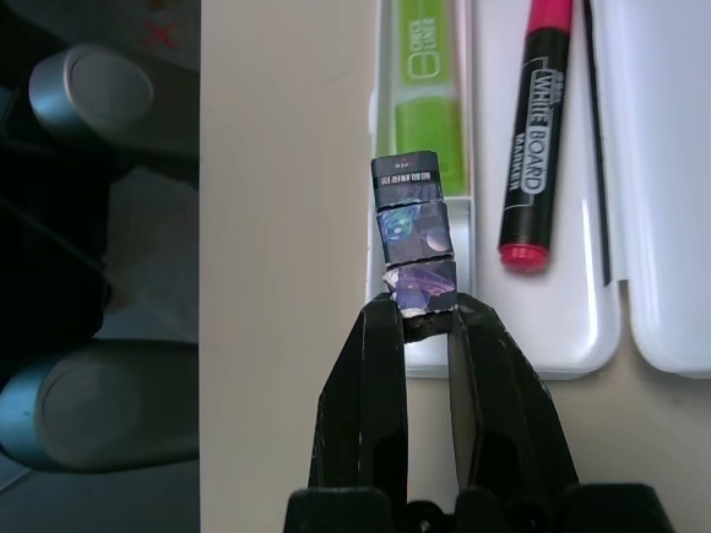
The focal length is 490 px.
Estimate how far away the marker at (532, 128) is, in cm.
16.7
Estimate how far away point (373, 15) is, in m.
0.21
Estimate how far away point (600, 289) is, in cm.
16.3
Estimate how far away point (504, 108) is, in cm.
18.5
